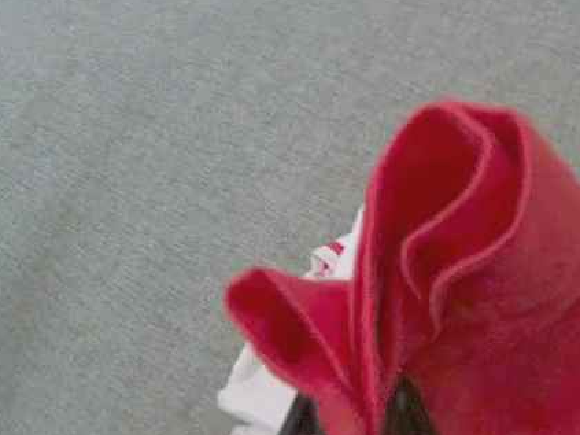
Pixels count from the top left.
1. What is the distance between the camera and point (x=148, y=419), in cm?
24.0 centimeters
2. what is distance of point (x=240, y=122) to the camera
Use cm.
28.1 centimeters
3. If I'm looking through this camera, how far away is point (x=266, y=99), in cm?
28.3 centimeters
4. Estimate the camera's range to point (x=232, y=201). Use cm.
26.3 centimeters
